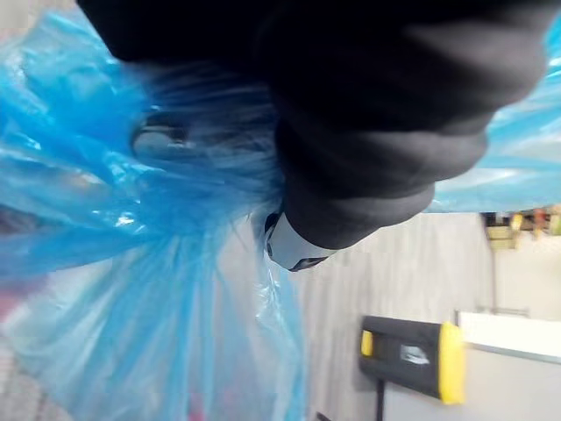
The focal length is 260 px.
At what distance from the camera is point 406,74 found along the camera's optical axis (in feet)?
0.202

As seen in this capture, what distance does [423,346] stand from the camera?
1240 mm

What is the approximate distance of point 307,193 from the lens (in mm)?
107

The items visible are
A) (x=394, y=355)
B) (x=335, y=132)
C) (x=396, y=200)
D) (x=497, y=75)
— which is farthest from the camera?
(x=394, y=355)

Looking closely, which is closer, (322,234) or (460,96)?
(460,96)

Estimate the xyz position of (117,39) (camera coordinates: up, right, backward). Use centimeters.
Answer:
(9.0, -8.7, -13.4)

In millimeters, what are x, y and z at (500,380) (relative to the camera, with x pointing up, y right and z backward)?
(-785, 1025, -1279)

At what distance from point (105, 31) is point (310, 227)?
0.139 metres

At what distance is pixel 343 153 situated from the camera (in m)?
0.088

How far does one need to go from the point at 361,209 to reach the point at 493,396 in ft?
5.694

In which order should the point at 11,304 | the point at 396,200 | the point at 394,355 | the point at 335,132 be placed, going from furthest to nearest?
the point at 394,355, the point at 11,304, the point at 396,200, the point at 335,132

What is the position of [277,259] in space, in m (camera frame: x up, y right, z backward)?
(-0.025, -0.007, -0.160)

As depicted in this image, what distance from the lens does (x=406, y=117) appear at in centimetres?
7.5

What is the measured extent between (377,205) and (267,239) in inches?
2.45

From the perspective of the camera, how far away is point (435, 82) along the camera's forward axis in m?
0.062

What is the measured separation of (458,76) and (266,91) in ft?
0.324

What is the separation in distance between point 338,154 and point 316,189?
1.8 cm

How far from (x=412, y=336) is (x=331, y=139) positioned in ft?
4.787

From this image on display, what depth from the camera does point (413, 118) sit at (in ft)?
0.249

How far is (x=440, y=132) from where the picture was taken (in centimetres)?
8.5

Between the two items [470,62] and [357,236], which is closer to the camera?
[470,62]

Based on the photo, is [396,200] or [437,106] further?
[396,200]

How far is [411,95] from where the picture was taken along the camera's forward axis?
2.59 inches
